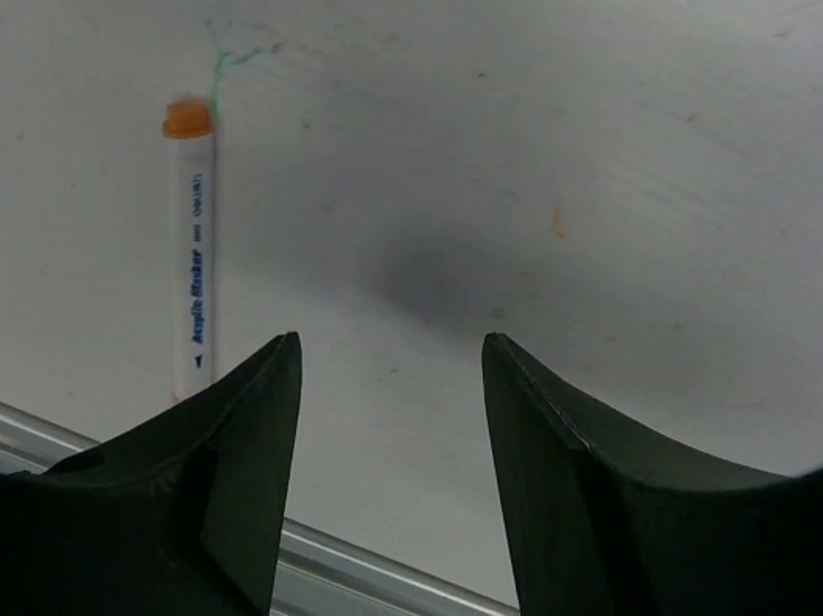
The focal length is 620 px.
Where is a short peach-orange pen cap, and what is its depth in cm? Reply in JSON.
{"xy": [187, 118], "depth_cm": 16.5}
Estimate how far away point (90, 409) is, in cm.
21.8
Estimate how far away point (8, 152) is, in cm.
17.8
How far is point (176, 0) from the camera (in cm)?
15.3
